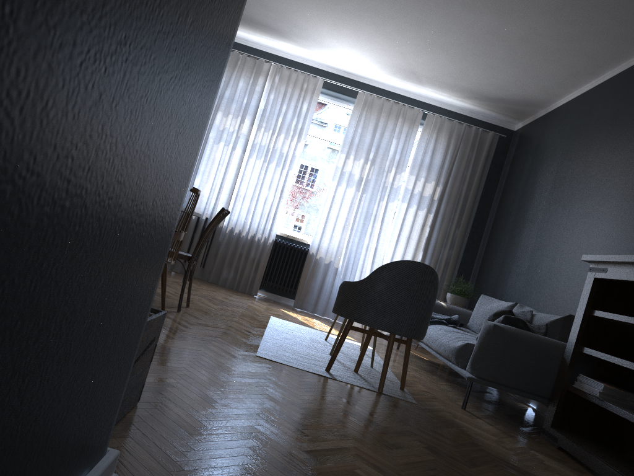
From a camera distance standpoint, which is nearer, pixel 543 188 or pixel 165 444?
pixel 165 444

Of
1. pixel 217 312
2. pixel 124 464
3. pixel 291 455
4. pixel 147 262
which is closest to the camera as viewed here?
pixel 147 262

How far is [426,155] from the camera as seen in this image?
6.72 m

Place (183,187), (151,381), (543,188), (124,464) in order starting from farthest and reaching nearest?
(543,188) → (151,381) → (124,464) → (183,187)

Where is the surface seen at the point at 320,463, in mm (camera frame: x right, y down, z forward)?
(11, 722, 1834)

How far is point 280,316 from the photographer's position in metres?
5.46

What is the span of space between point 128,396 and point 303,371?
1.62 metres

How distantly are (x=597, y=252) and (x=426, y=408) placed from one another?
2017 millimetres

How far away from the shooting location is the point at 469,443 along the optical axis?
8.88ft

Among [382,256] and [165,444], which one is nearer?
[165,444]

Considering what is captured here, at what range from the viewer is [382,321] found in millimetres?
3256

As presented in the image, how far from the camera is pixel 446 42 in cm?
527

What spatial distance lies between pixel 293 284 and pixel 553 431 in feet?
12.8

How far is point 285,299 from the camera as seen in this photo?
6.83m

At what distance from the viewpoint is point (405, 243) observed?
265 inches

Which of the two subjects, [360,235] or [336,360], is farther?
[360,235]

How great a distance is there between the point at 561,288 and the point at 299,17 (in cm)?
370

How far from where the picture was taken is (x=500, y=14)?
4.49 meters

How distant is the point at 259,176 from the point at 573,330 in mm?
4186

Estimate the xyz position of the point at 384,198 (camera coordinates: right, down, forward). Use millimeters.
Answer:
(817, -592, 6674)

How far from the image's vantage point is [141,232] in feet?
3.36

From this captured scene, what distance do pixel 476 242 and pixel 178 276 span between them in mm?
3685

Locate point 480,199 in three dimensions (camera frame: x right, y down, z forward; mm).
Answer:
(2067, -594, 6956)
